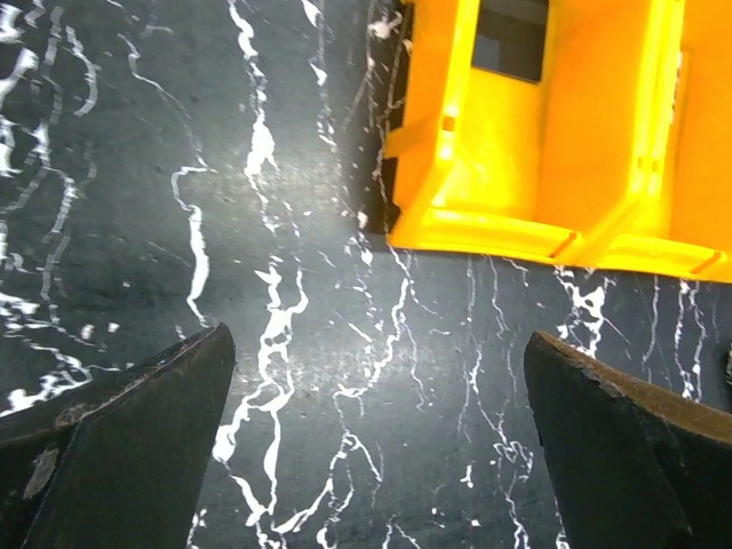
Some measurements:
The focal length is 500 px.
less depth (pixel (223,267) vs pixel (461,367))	Pixel (223,267)
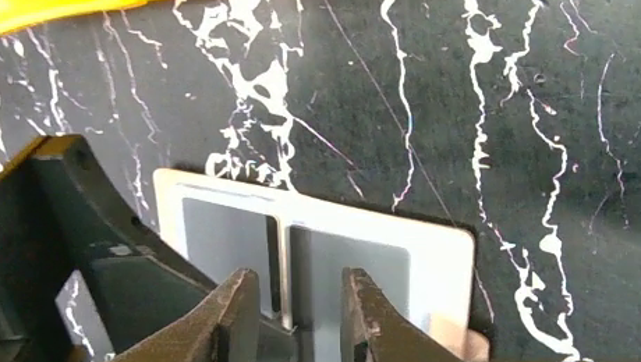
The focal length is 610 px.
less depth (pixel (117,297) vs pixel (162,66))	Pixel (117,297)
